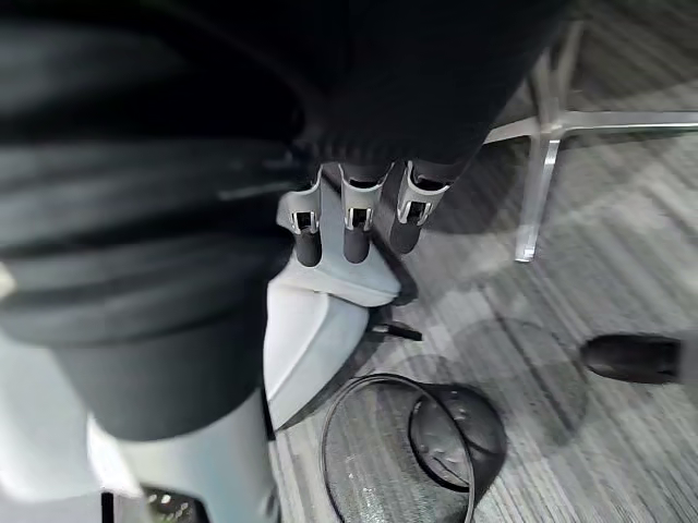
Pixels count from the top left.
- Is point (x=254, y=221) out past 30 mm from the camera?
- Yes.
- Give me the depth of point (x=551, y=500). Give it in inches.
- 19.8 in.
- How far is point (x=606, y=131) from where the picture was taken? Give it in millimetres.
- 543 mm.
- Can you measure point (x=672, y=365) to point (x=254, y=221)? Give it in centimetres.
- 62.0 cm.
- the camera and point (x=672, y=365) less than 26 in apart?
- Yes.
